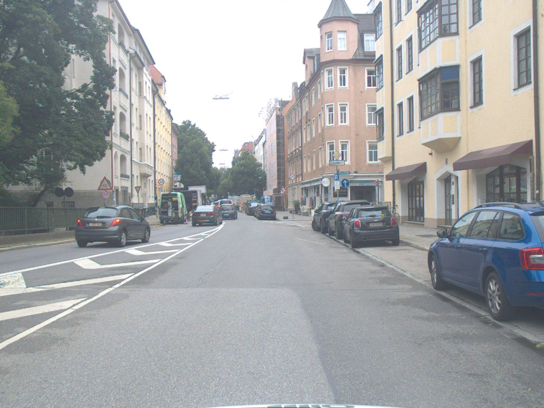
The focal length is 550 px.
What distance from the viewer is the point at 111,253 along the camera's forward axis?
57.9 feet

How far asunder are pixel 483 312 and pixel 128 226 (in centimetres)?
1495

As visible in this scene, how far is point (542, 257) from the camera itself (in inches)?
251

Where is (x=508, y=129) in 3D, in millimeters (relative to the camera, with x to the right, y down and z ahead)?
(8671, -2608, 19938)

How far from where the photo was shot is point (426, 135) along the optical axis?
2595cm

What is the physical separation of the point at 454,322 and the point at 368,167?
45.5 meters

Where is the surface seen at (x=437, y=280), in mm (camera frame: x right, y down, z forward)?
(3016, 1329, 9979)

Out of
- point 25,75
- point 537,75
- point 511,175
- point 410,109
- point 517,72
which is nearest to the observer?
point 537,75

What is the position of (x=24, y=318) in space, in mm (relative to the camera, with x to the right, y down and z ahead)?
(-3374, 1483, 7560)

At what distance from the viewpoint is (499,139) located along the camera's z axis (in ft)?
67.6

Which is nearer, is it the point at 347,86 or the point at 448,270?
the point at 448,270

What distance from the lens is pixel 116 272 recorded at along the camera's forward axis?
1270 centimetres

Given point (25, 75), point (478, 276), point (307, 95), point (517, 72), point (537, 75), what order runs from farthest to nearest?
1. point (307, 95)
2. point (25, 75)
3. point (517, 72)
4. point (537, 75)
5. point (478, 276)

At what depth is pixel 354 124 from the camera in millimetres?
51669

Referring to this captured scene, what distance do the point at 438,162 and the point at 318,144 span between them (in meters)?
31.6

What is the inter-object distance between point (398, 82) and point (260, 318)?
91.3 feet

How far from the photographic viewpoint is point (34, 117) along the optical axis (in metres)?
32.5

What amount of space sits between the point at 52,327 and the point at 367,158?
154 feet

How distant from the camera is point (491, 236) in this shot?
25.9ft

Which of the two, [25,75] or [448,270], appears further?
[25,75]

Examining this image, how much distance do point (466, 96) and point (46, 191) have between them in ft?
87.8

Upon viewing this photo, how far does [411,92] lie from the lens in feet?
99.8

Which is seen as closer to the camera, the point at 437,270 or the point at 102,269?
the point at 437,270
